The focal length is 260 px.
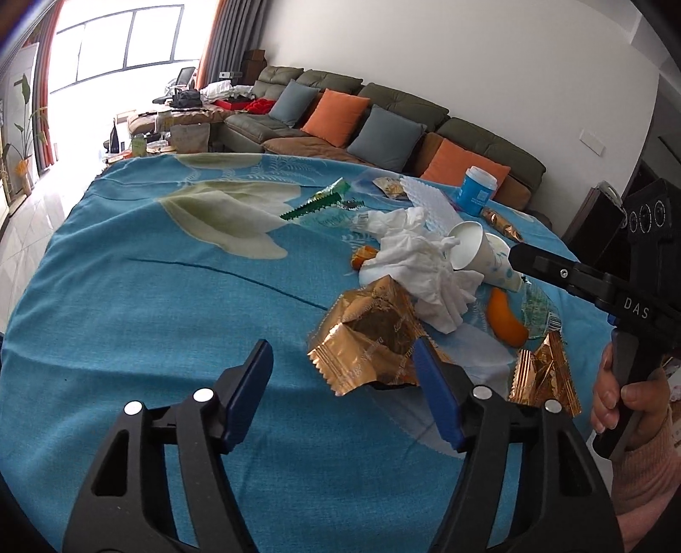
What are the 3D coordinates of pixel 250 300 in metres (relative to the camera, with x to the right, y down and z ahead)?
(-0.060, 0.017, 0.162)

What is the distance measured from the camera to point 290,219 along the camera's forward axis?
0.748ft

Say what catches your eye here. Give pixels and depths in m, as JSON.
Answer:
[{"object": "bench", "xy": [127, 297], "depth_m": 0.129}, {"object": "green wrapper", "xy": [319, 204], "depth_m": 0.214}, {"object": "large gold wrapper", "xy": [375, 335], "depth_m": 0.129}, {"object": "tipped paper cup", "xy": [481, 255], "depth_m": 0.227}]

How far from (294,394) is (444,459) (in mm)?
93

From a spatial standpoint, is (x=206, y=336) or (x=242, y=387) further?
(x=206, y=336)

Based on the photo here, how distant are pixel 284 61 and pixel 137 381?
3458 mm

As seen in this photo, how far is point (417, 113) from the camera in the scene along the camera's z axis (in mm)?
1438

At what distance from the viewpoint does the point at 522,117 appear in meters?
1.148

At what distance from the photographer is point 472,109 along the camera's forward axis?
1.342 m

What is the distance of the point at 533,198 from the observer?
51.70 inches

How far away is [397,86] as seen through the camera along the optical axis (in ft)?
5.309

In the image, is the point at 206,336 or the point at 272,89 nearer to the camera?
the point at 206,336

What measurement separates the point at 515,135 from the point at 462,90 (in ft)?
1.564

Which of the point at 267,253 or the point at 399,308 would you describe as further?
the point at 267,253

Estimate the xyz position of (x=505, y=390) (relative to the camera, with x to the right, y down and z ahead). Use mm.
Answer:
(121, 87, 155)

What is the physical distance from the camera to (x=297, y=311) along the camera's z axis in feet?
0.546

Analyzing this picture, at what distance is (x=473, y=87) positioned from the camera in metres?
1.264

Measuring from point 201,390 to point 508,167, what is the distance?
1519mm
